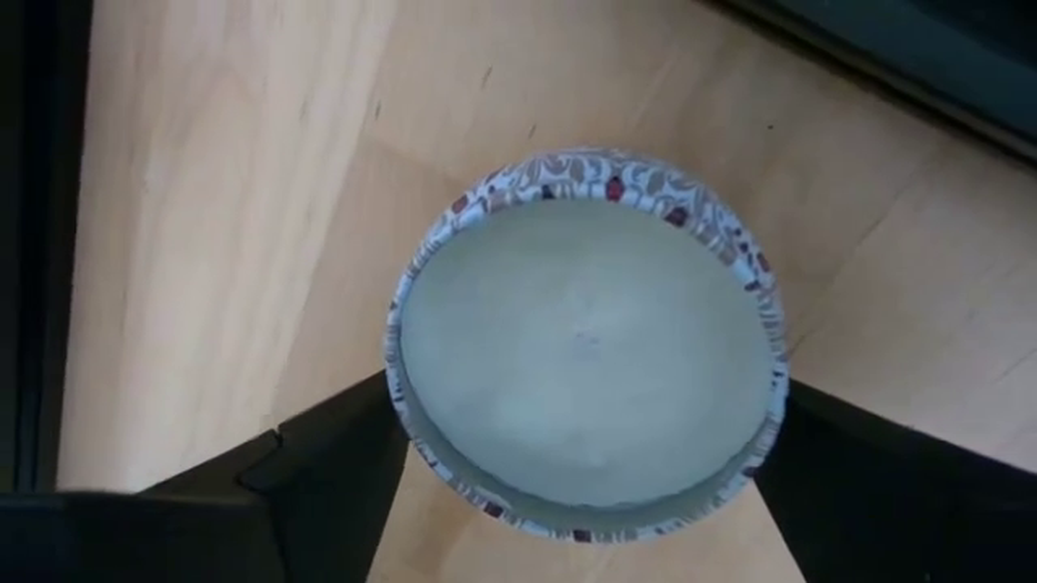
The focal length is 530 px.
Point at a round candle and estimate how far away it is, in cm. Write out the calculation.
Pixel: (585, 347)
Edges: (465, 231), (709, 475)
Size in the image = √((709 − 465)² + (475 − 231)²) = 345 px
True size ≈ 5.5 cm
Distance from the camera = focal length × true size ÷ size in the image = 530 × 5.5 ÷ 345 = 8.4 cm
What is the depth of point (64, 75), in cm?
11.2
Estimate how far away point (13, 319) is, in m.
0.136
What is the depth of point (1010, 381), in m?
0.098
